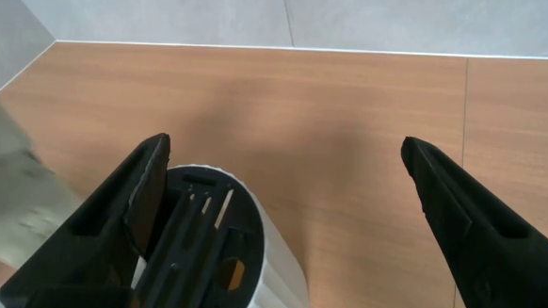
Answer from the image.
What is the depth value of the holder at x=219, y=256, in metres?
About 0.206m.
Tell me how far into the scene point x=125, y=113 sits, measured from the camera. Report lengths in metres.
It's 0.659m away.
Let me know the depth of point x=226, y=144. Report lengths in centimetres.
Point x=226, y=144 sits about 53.5cm away.
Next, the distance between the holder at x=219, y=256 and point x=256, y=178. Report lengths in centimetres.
roughly 27.3cm
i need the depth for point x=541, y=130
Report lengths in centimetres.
It's about 42.9cm away.
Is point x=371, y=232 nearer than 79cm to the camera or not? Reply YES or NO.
YES.
